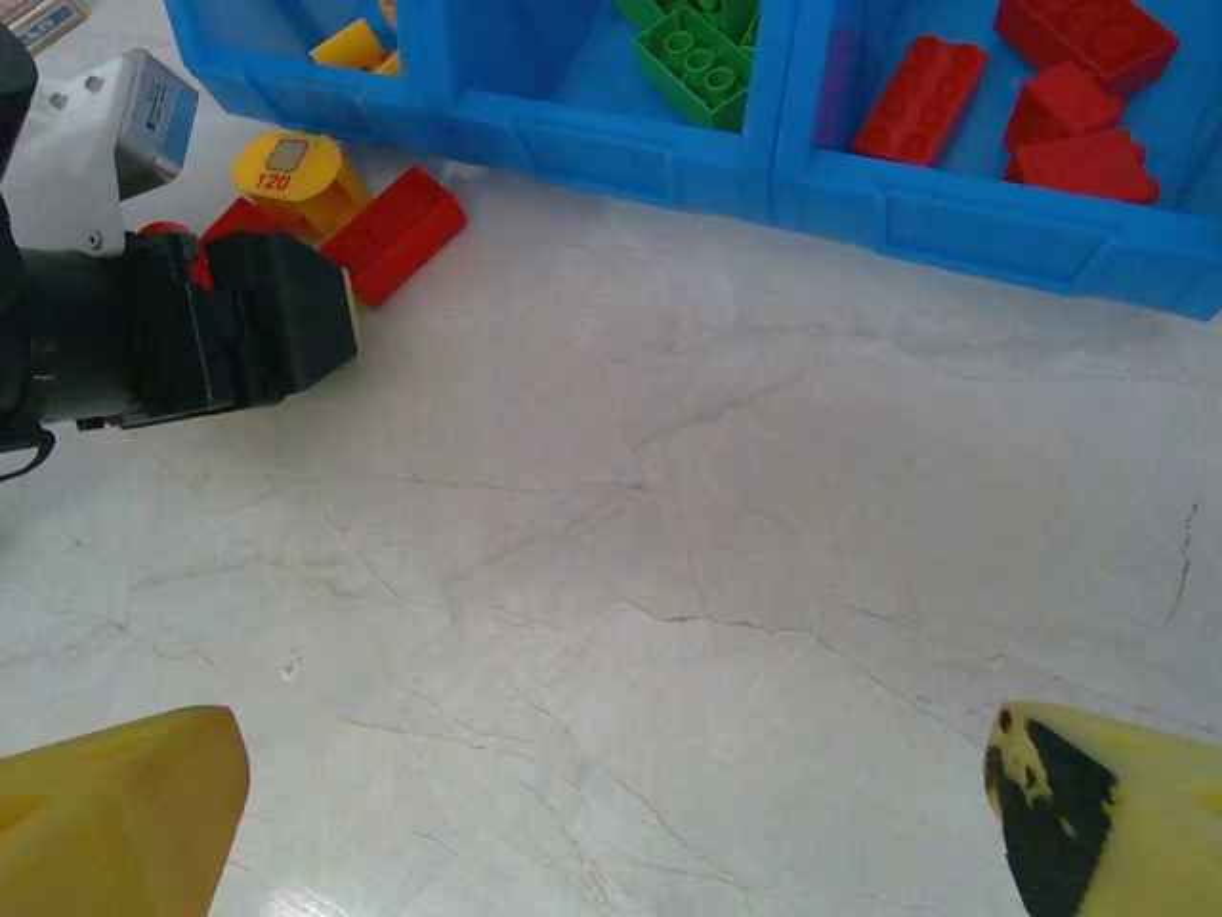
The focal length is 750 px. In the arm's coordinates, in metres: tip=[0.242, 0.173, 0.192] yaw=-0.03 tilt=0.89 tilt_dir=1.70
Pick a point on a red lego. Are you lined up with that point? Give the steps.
Red lego: at (909, 125)
Where the gripper would land if lowered straight down: (716, 773)
Offset right in the picture ≈ 0.097 m
Offset up in the picture ≈ 0.241 m
Picture right, in the arm's axes = (cos(yaw), sin(yaw)) = (cos(-0.03), sin(-0.03)) = (1.000, -0.030)
Picture up, in the arm's axes = (-sin(yaw), cos(yaw)) = (0.030, 1.000)
Move = offset right · picture right + offset up · picture up = 0.097 · (1.000, -0.030) + 0.241 · (0.030, 1.000) = (0.104, 0.238) m
New position = tip + move = (0.242, 0.173) + (0.104, 0.238) = (0.346, 0.411) m
Distance to move = √(0.104² + 0.238²) = 0.260 m
Lined up (within 0.02 m)? 0.260 ≥ 0.02, so no
